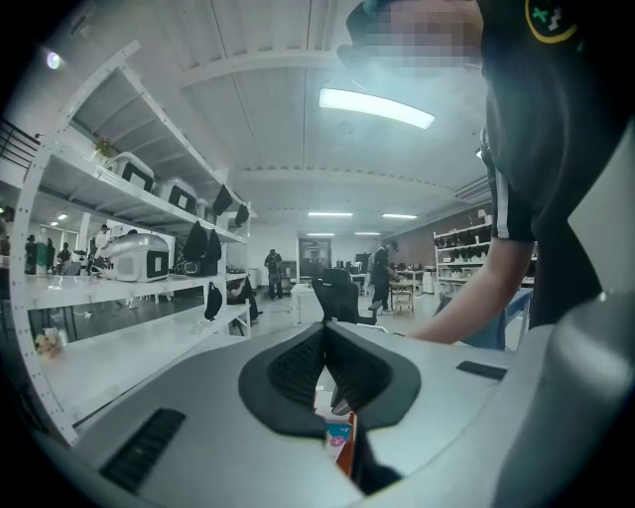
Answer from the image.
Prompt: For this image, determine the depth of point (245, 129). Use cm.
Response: 154.6 cm.

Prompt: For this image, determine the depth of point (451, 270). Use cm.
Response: 346.6 cm.

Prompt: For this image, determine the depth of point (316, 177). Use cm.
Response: 266.3 cm.

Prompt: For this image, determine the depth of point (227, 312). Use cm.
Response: 145.5 cm.

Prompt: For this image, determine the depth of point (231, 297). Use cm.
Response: 228.5 cm.

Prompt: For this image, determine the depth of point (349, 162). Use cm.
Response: 237.4 cm.

